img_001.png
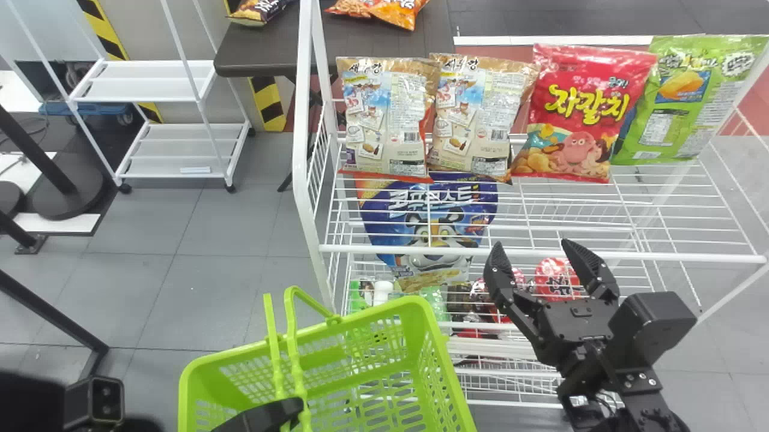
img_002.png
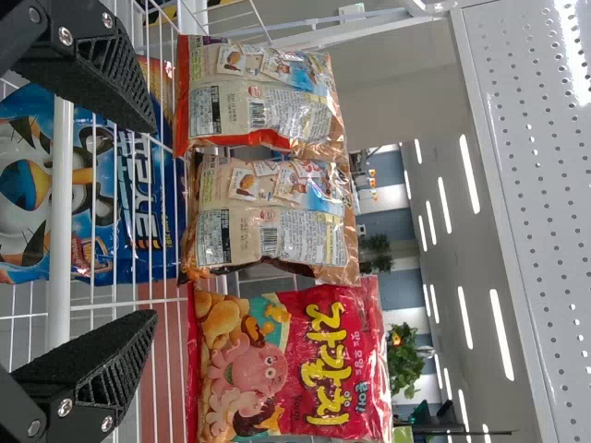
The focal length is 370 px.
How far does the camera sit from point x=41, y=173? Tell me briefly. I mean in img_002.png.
I'd say 39 centimeters.
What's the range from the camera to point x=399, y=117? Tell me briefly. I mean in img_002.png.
190 centimeters.
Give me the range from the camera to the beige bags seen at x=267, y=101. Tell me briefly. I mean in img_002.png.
Depth: 41 centimeters.
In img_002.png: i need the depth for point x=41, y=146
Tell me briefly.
Close to 40 centimeters.
